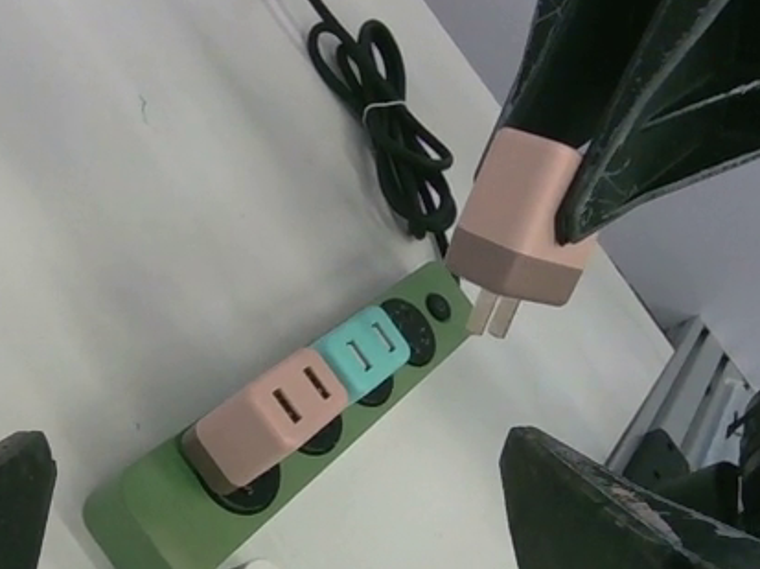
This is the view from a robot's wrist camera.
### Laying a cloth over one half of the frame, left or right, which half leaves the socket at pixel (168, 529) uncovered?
right

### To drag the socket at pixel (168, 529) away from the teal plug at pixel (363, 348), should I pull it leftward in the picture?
yes

